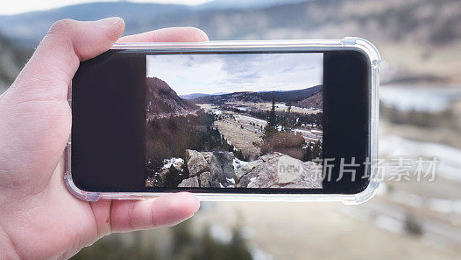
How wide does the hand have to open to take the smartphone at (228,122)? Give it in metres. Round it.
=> 0.08 m
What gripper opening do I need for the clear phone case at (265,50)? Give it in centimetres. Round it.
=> 8 cm
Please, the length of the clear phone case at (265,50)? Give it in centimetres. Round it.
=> 16 cm
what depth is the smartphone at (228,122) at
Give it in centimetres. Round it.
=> 42 cm
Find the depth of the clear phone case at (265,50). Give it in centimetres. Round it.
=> 42 cm
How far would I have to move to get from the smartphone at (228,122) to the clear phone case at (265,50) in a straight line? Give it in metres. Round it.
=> 0.04 m
